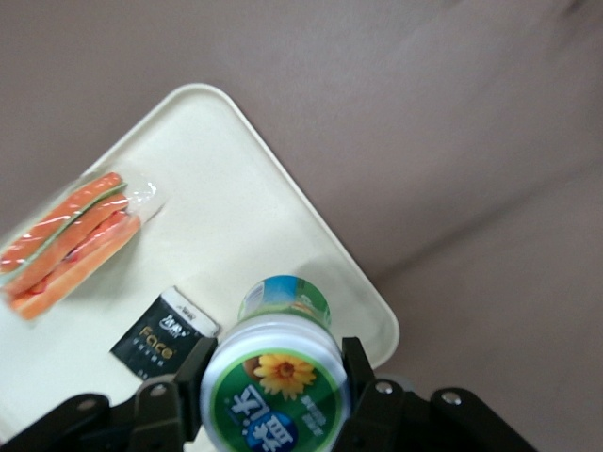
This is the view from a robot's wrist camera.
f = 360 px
green gum visible?

yes

Where in the image do you see a packet, and how far from the camera (in metres)?

(164, 337), 0.29 metres

At which pixel can you see a sandwich, and how far away, in metres?

(66, 245), 0.24 metres

What's the depth to the tray near (244, 198)? Roughly is fine. Tell me briefly.

Maybe 0.29 metres.

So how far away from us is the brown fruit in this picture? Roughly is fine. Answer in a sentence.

I don't see a brown fruit.

